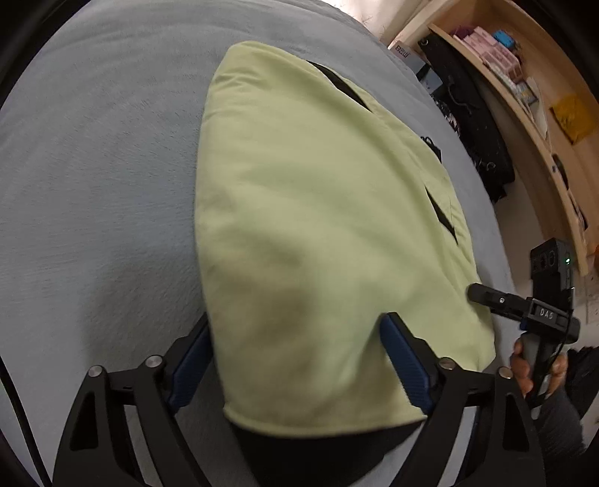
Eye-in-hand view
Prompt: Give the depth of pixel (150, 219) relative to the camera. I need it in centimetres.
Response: 10 cm

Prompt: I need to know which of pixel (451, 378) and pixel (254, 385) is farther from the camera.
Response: Pixel (254, 385)

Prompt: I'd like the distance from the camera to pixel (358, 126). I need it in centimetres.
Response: 16 cm

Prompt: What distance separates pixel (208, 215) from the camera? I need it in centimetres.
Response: 10 cm

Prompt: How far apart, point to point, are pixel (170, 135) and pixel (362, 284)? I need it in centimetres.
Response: 15 cm

